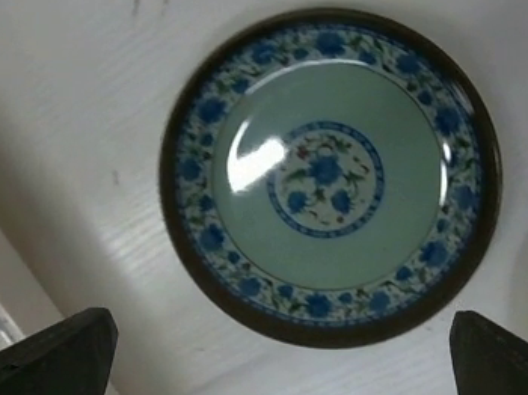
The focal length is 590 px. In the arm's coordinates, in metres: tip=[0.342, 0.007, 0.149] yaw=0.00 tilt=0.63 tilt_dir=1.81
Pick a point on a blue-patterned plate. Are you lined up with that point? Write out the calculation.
Blue-patterned plate: pixel (331, 163)
Spot straight below the gripper: (340, 216)
Offset right in the picture: about -0.004 m
Offset up in the picture: about 0.024 m
Picture right, in the arm's axes = (cos(yaw), sin(yaw)) = (cos(0.00), sin(0.00)) = (1.000, 0.000)
Picture up, in the arm's axes = (-sin(yaw), cos(yaw)) = (0.000, 1.000)
Move = offset right * picture right + offset up * picture up = -0.004 * (1.000, 0.000) + 0.024 * (0.000, 1.000) = (-0.004, 0.024) m
Target = tip + move = (0.342, 0.007) + (-0.004, 0.024) = (0.338, 0.031) m
Length of the move = sqrt((-0.004)^2 + 0.024^2) = 0.024 m
Lined up (within 0.02 m)? 0.024 >= 0.02, so no
